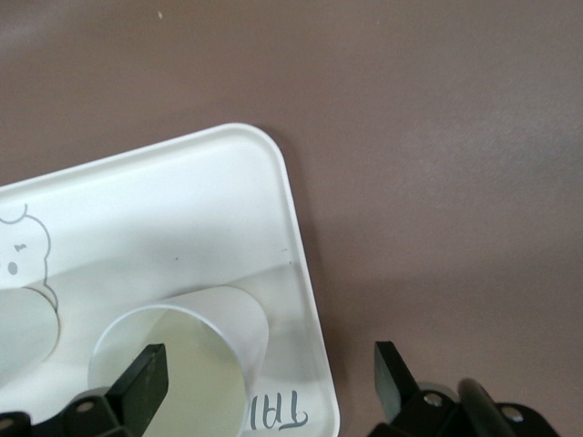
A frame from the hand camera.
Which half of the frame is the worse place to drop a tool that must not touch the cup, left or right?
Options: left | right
left
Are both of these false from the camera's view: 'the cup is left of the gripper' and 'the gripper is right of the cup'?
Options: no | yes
no
